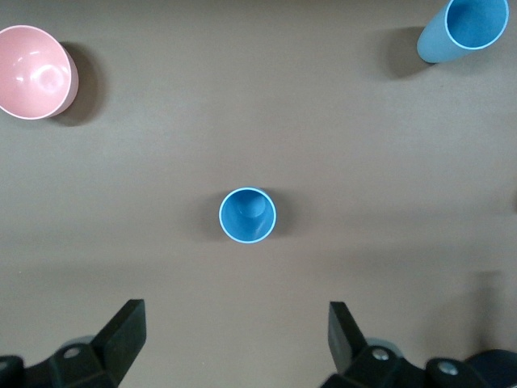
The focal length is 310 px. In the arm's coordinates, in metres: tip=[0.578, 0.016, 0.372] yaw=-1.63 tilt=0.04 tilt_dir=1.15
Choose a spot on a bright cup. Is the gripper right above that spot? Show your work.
Bright cup: at (246, 210)
Going straight down, the gripper lands at: (260, 207)
Offset right in the image ≈ -0.024 m
Offset up in the image ≈ -0.004 m
Image right, in the arm's axes = (cos(yaw), sin(yaw)) = (cos(-1.63), sin(-1.63)) = (-0.059, -0.998)
Image up, in the arm's axes = (-sin(yaw), cos(yaw)) = (0.998, -0.059)
Move = offset right × image right + offset up × image up = -0.024 × (-0.059, -0.998) + (-0.004) × (0.998, -0.059) = (-0.003, 0.024) m
New position = tip + move = (0.578, 0.016) + (-0.003, 0.024) = (0.575, 0.040) m
Distance to move = √((-0.003)² + 0.024²) = 0.024 m
Lined up (within 0.02 m)? 0.024 ≥ 0.02, so no
